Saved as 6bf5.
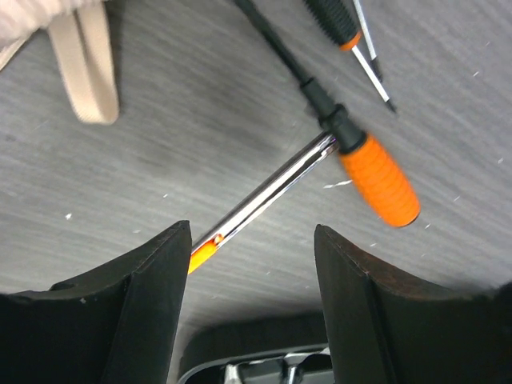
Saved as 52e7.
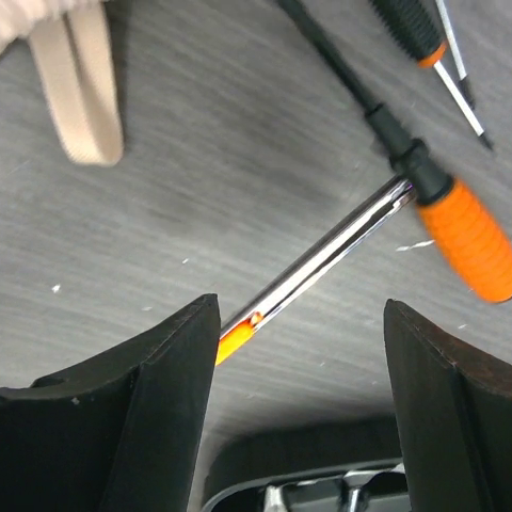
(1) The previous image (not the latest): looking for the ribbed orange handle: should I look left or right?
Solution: right
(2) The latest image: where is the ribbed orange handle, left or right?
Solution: right
